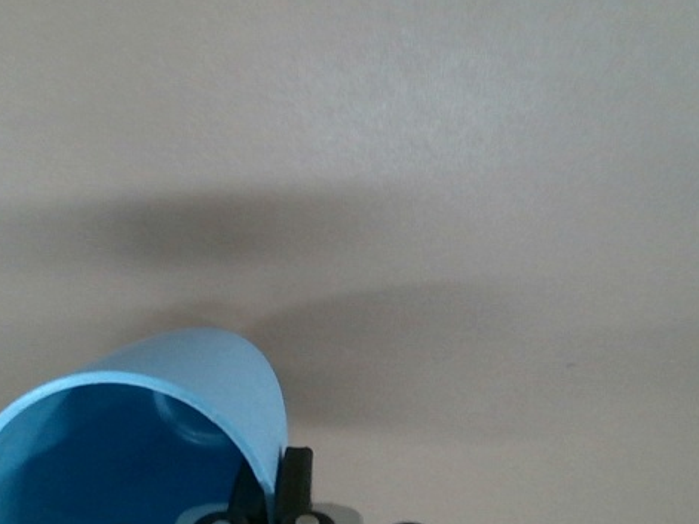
Q1. What's the spatial distance between the cup at 119,460 and the spot at 37,134? (Unit: cm)
A1. 14.5 centimeters.

Q2. Using depth, how far is the spot at 634,411 from the spot at 46,296? (Unit: cm)
A2. 27.5 centimeters.

Q3. Depth estimate for the cup at 119,460, please. (Unit: cm)
A3. 18.5 centimeters.

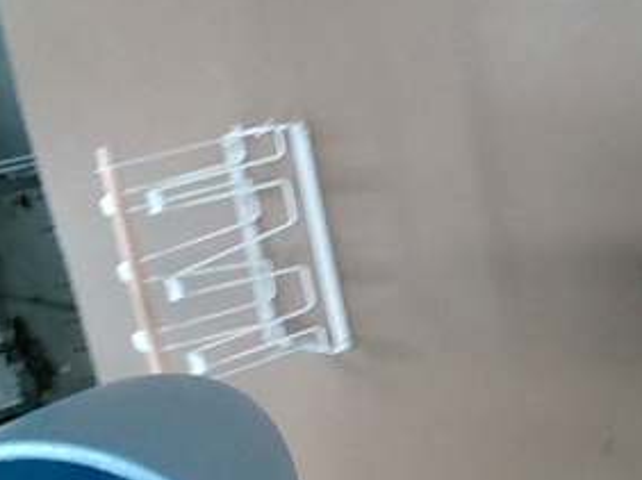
Q4. What's the spatial distance between the spot at 583,308 and the cup holder at 219,246? (Unit: cm)
A4. 53.4 centimeters.

Q5. Using depth, how far is the spot at 554,253 from the spot at 586,294? (Unit: cm)
A5. 3.9 centimeters.

Q6. Depth estimate for the spot at 583,308, please. (Unit: cm)
A6. 64.5 centimeters.

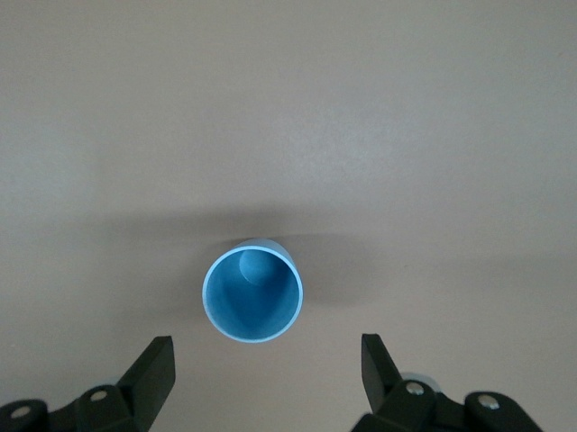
Q7. What's the spatial distance between the cup at 253,290 and the spot at 558,113? (Unit: cm)
A7. 35.3 centimeters.

Q8. Using depth, how far is the spot at 88,272 from the spot at 92,248? (Unit: cm)
A8. 2.6 centimeters.

Q9. Depth estimate for the cup at 253,290, please. (Unit: cm)
A9. 35.6 centimeters.

